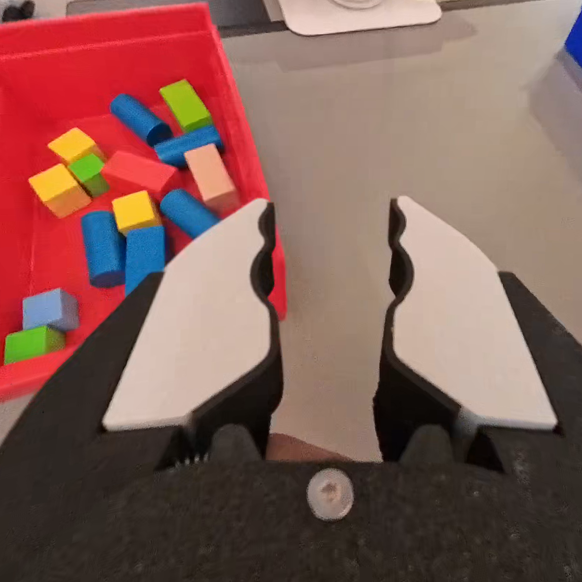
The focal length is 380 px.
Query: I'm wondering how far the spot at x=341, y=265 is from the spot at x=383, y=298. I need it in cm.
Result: 4.7
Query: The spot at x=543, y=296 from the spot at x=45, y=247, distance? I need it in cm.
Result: 44.3
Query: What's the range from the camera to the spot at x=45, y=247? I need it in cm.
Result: 35.8
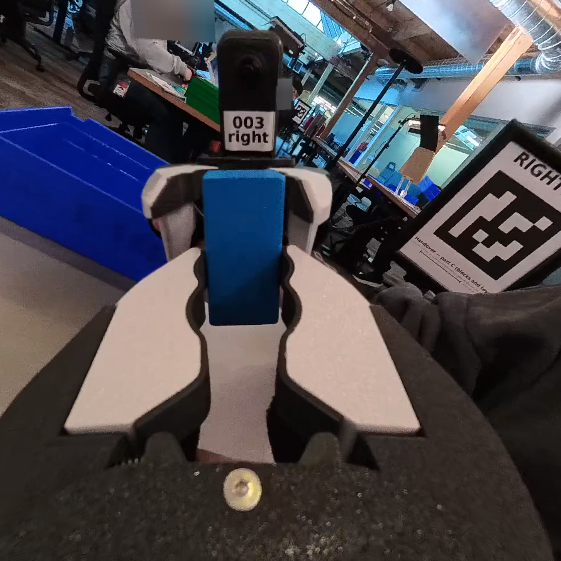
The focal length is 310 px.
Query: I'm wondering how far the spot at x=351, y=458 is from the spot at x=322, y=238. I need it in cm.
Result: 17.3
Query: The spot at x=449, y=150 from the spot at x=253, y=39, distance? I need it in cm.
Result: 563.3
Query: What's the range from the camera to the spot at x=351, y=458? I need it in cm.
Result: 6.8
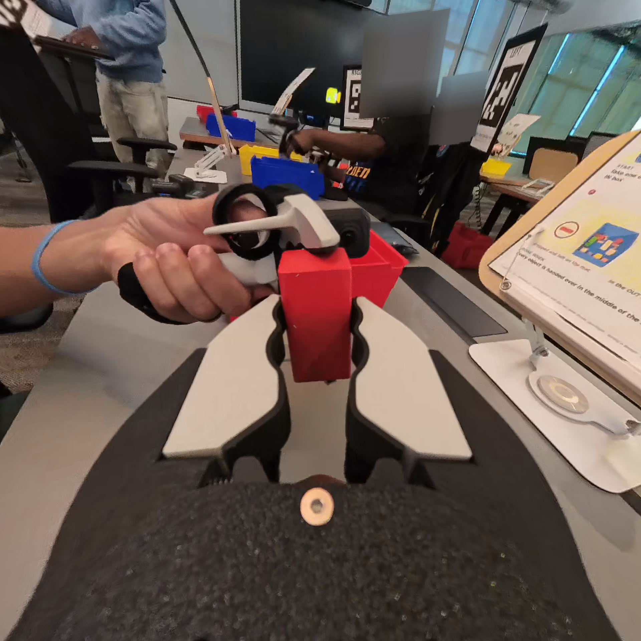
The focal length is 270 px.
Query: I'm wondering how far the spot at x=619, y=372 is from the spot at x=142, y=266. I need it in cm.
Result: 39.4
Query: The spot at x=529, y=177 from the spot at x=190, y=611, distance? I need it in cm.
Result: 315.0
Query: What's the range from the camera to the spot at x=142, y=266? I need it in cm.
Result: 16.9
